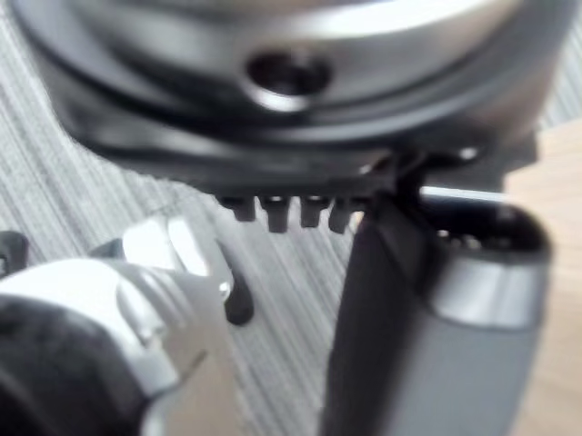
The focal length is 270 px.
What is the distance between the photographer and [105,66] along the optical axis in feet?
0.120

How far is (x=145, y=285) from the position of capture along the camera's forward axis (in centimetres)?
12.3

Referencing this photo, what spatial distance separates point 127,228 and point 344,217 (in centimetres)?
55.0

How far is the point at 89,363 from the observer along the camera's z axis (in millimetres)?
83

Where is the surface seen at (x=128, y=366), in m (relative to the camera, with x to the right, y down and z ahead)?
(-0.061, 0.046, 0.094)

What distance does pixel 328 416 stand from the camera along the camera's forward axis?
0.247ft

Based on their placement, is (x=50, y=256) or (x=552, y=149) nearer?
(x=552, y=149)

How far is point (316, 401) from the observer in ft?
2.023

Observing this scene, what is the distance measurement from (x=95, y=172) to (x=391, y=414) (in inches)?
24.94

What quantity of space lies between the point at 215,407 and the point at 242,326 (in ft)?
1.484

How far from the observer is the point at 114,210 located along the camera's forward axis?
0.518m

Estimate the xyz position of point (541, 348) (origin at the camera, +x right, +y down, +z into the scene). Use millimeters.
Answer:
(263, 124, 297)

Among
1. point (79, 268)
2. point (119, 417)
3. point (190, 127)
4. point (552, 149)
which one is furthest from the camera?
point (552, 149)

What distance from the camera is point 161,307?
4.82 inches

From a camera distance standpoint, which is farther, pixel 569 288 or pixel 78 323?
pixel 569 288

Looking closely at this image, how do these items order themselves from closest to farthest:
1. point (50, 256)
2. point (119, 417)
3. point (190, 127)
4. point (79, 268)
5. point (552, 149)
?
point (190, 127) < point (119, 417) < point (79, 268) < point (552, 149) < point (50, 256)

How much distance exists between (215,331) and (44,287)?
9.6 centimetres

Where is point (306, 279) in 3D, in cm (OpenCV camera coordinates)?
(0.9, 10.2, 62.0)

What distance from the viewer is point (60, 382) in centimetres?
7.3

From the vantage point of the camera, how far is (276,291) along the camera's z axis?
600 mm

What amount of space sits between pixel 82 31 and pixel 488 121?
0.065m

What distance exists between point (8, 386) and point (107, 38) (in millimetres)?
80

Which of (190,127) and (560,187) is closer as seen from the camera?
(190,127)
